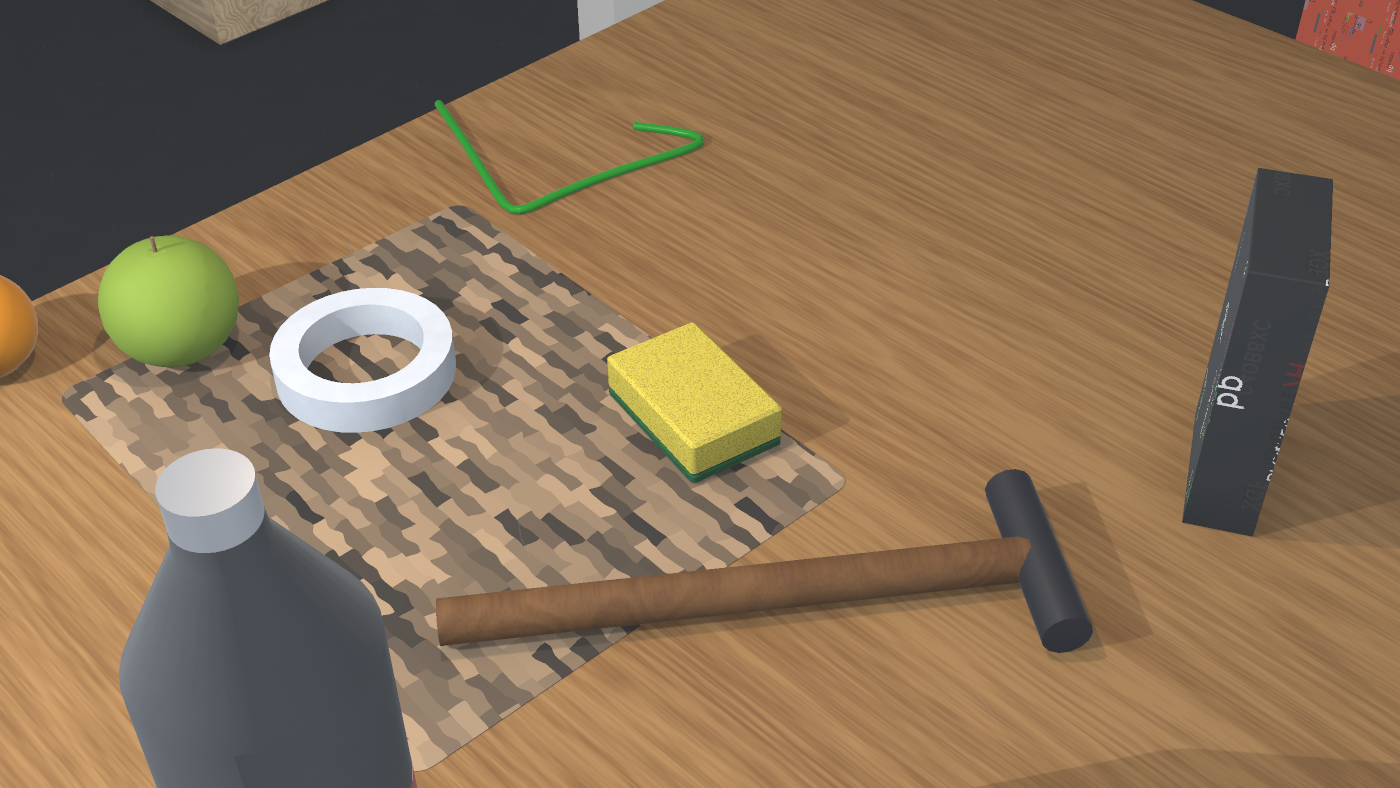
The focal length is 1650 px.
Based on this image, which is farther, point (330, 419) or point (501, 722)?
point (330, 419)

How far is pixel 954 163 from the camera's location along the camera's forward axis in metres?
1.20

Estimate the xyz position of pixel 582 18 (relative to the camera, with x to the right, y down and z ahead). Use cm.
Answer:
(-16.1, -51.5, 225.9)

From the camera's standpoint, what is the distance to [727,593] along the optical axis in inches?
33.63

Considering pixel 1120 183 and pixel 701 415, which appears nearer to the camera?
pixel 701 415

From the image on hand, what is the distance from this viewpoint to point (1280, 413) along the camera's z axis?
33.56 inches

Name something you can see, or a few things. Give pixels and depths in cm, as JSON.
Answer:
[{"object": "sponge", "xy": [694, 402], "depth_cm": 95.4}]

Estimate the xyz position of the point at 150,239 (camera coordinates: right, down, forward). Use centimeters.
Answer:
(-32.9, -9.2, 98.5)

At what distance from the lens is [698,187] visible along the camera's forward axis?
117.5 centimetres

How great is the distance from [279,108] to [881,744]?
1968 mm

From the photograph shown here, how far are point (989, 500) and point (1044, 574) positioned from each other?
7.1 centimetres

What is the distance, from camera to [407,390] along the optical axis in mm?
975

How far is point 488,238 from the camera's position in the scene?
1129 mm

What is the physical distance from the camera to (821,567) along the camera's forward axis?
0.86m

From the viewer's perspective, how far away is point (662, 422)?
94.9 centimetres

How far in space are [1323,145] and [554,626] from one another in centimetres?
71.2

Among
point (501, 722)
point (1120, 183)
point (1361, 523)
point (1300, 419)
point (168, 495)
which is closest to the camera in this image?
point (168, 495)

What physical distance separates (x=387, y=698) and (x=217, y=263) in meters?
0.51
